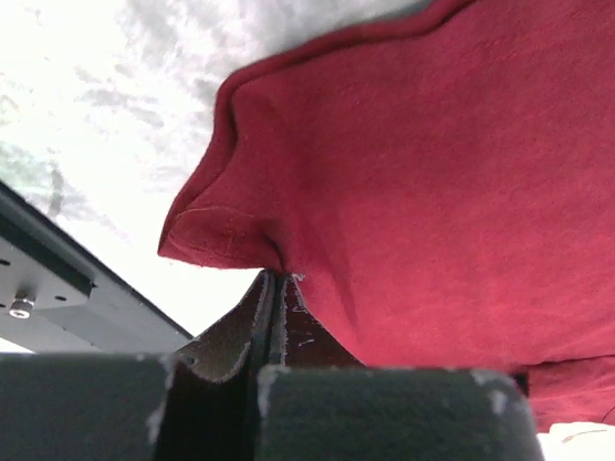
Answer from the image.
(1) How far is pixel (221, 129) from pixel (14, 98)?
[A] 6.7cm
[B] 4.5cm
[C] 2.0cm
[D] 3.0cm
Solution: [A]
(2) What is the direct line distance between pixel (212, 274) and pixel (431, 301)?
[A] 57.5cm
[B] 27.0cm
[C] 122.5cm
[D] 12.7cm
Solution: [D]
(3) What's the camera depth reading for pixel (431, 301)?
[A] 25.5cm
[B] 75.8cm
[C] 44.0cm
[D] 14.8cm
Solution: [A]
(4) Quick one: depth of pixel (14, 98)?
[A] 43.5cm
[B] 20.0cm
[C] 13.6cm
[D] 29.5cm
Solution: [C]
